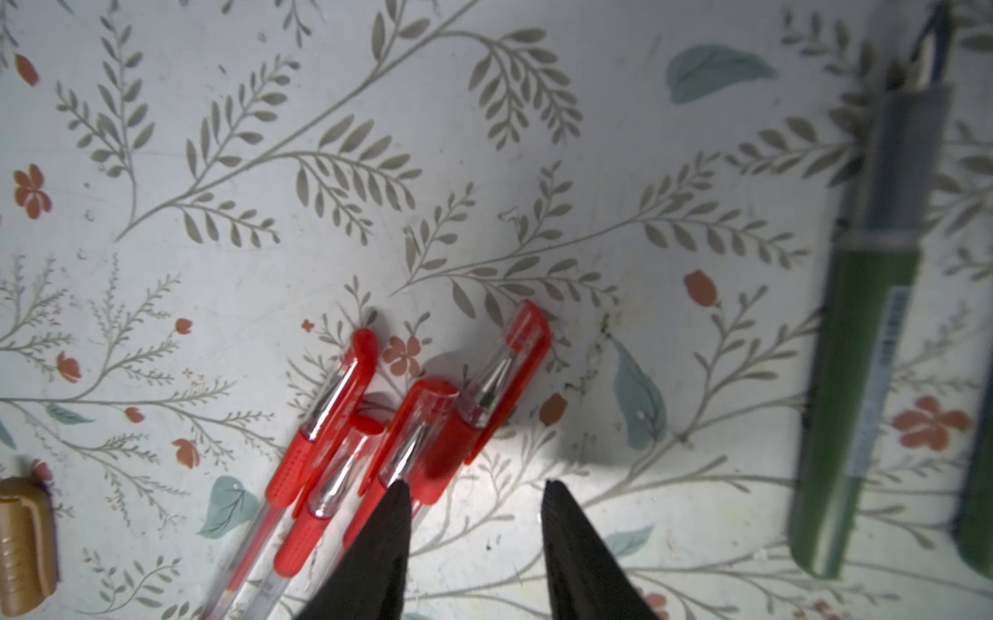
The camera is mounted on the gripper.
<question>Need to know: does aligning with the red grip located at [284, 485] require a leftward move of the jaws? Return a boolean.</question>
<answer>true</answer>
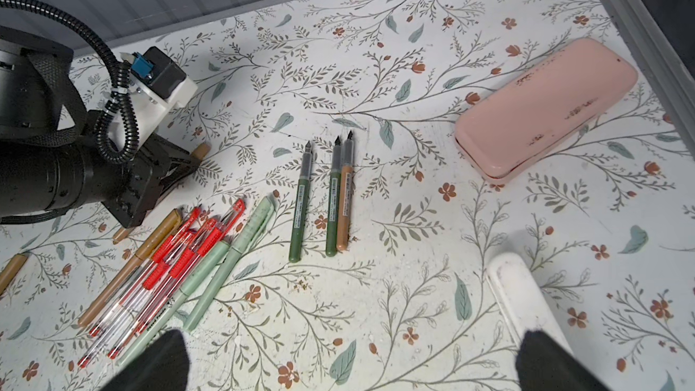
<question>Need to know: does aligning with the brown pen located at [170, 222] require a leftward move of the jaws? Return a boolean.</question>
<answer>true</answer>
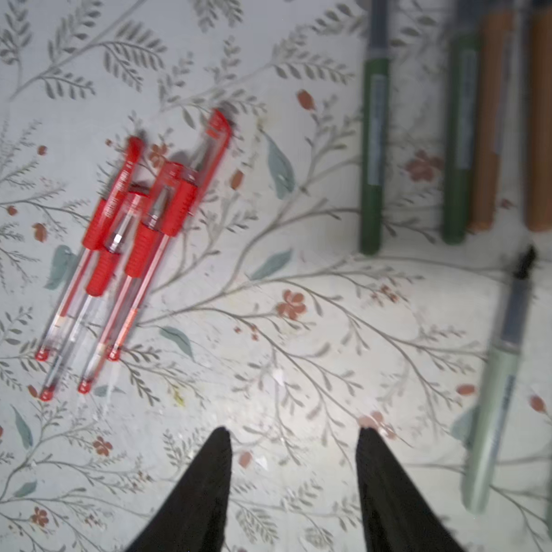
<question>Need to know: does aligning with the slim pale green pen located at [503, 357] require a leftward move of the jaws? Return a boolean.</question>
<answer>false</answer>
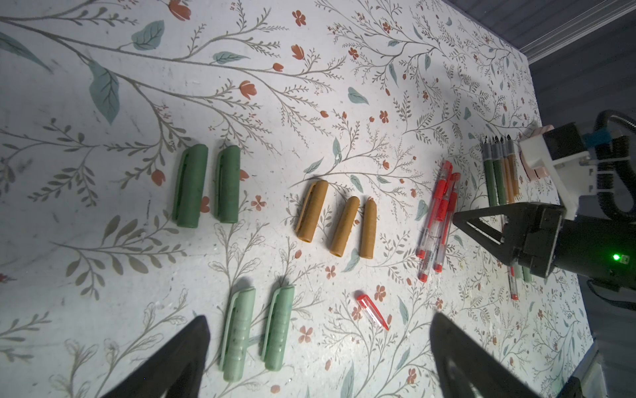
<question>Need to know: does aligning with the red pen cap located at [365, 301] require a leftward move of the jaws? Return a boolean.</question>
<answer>false</answer>
